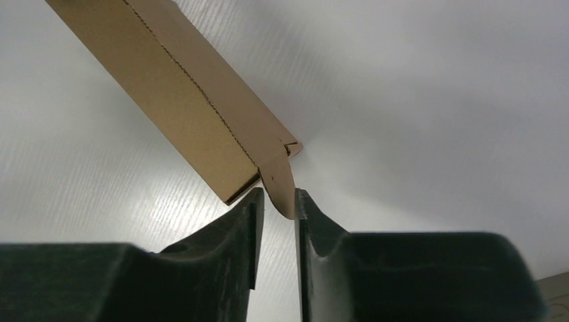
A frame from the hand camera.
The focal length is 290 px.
[INFO] pixel [281, 219] camera distance: 10 inches
[INFO] point-to-point distance pixel [302, 183]–pixel [50, 217]: 10 inches
[INFO] line length pixel [281, 219] to pixel [549, 39]: 11 inches
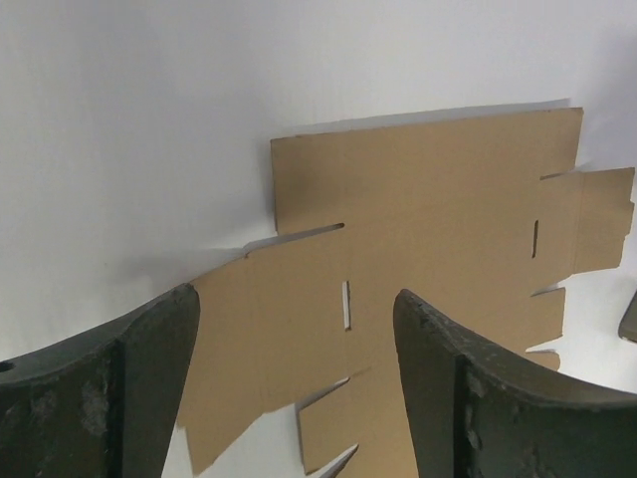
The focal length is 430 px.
[INFO] pixel [425, 242] camera distance: 10 inches
[INFO] point-to-point distance pixel [64, 261]–pixel [550, 189]: 12 inches
[INFO] line length pixel [330, 93] to pixel [301, 376]: 6 inches
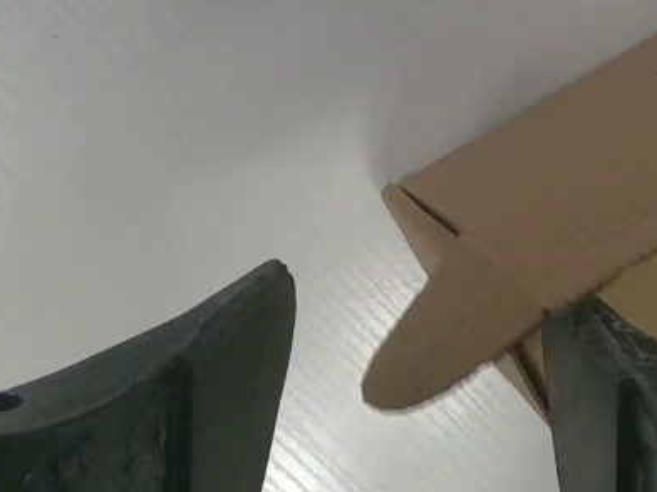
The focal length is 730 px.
[INFO] pixel [277, 46] camera distance: 9 inches
[INFO] point-to-point distance pixel [248, 206]–pixel [625, 437]: 7 inches
[INFO] line length pixel [32, 12] to pixel [522, 474]: 9 inches
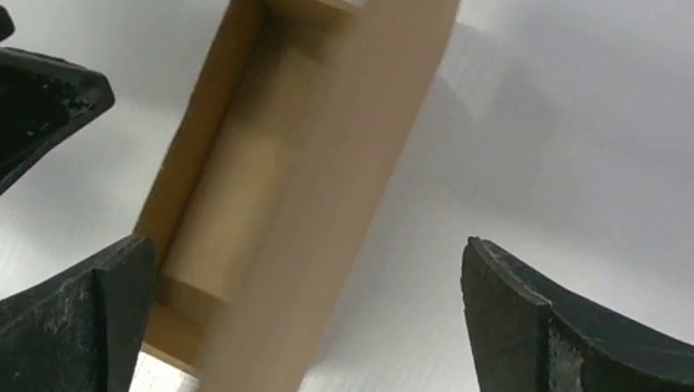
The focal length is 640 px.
[INFO] pixel [149, 119] camera distance: 14 inches
[INFO] point-to-point distance pixel [625, 388]–pixel [674, 254]: 12 inches
[INFO] line length pixel [656, 241] to pixel [94, 150]: 12 inches
